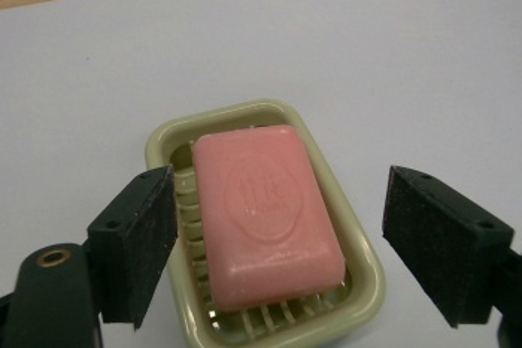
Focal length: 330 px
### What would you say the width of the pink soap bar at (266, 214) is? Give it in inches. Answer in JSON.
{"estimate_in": 2.0}

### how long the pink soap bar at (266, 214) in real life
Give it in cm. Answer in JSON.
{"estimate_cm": 7.4}

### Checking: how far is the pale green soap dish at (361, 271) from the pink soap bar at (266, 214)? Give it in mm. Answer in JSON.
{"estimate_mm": 48}

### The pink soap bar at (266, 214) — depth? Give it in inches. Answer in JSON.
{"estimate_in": 5.2}

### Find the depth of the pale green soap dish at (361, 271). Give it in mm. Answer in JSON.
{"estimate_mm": 136}

